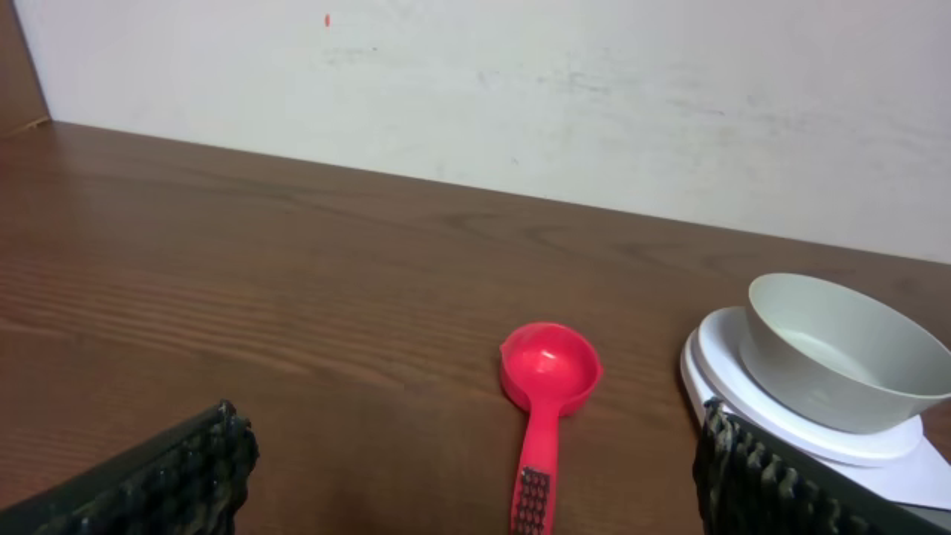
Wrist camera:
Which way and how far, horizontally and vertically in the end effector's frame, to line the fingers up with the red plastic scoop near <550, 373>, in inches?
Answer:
1.9 to the right, 5.5 down
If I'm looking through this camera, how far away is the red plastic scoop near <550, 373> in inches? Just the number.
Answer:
13.1
